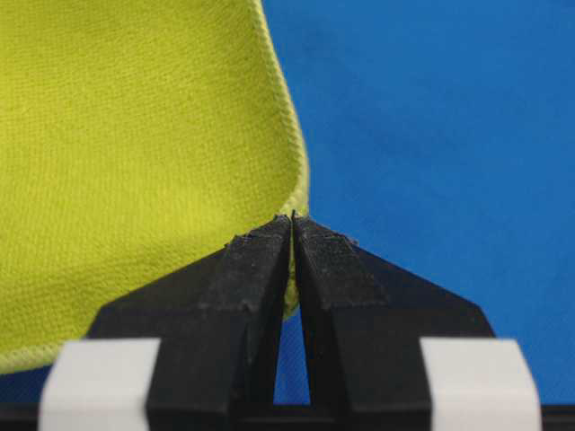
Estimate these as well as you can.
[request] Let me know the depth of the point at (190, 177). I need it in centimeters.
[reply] 19.9 centimeters
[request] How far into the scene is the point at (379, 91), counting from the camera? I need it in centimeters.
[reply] 24.5 centimeters
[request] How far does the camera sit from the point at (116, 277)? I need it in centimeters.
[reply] 18.3 centimeters
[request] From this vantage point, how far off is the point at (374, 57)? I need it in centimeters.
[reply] 24.9 centimeters
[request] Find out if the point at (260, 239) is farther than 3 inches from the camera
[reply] yes
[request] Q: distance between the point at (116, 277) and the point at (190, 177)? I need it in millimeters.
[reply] 42 millimeters
